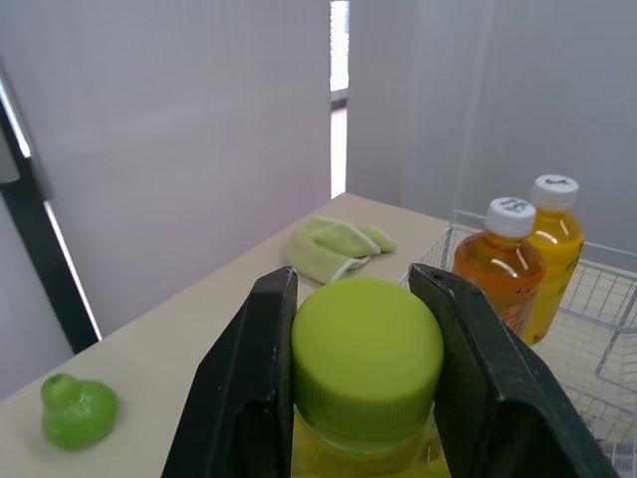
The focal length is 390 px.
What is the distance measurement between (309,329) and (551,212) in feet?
0.994

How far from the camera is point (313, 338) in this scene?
77mm

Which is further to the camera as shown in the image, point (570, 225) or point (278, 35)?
point (278, 35)

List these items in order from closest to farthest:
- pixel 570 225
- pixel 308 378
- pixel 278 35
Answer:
1. pixel 308 378
2. pixel 570 225
3. pixel 278 35

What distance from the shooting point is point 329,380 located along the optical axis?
6.9 centimetres

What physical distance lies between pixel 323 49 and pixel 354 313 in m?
1.023

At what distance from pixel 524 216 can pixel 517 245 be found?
2.7cm

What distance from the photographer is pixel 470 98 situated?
3.129 ft

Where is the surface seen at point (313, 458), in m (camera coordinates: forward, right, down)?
(0.081, -0.002, 0.046)

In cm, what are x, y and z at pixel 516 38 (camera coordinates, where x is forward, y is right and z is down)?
(85.9, 43.2, -44.5)

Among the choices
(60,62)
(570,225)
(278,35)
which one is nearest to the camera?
(570,225)

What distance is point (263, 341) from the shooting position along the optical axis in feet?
0.216

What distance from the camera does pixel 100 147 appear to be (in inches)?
25.23

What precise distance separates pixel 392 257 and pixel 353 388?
676 mm

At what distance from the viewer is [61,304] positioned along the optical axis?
658 millimetres

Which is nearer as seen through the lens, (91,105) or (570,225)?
(570,225)

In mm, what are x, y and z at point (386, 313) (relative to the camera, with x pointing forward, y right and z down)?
(81, 13, 15)

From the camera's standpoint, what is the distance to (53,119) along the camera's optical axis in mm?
576

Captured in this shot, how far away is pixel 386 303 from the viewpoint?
8.3 centimetres

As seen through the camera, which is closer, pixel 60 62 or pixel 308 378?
pixel 308 378

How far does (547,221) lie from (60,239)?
703mm

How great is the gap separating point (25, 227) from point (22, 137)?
13.4cm

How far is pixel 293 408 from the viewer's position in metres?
0.076
